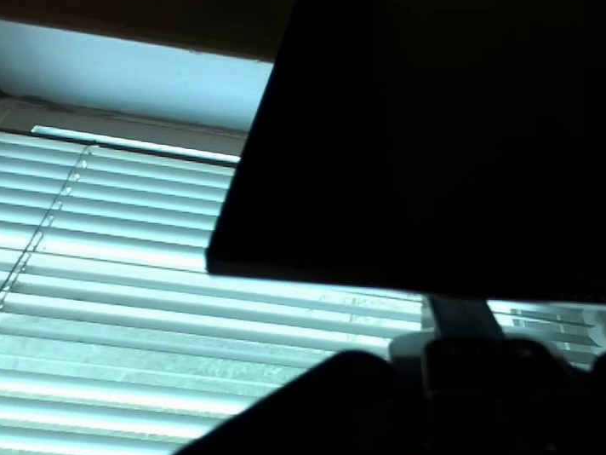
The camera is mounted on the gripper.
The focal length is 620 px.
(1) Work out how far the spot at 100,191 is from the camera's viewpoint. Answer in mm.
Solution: Approx. 547 millimeters.
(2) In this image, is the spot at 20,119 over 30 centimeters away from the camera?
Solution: Yes.
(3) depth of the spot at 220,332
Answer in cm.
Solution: Approx. 44.9 centimeters.
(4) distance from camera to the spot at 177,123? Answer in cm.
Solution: Approx. 67.5 centimeters.
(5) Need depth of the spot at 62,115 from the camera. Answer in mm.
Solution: Approx. 669 millimeters.
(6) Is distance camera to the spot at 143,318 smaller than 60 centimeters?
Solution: Yes.
